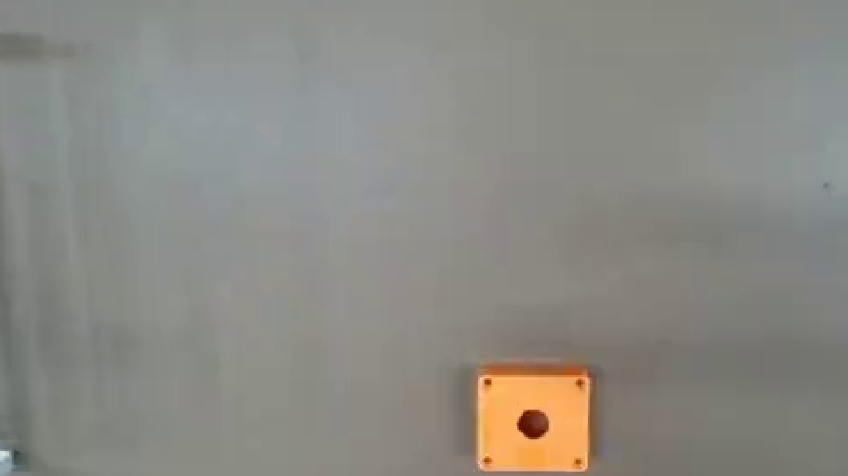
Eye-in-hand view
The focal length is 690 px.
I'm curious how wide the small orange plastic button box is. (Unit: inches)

The small orange plastic button box: about 3.0in.

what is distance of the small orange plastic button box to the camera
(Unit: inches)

19.0in.

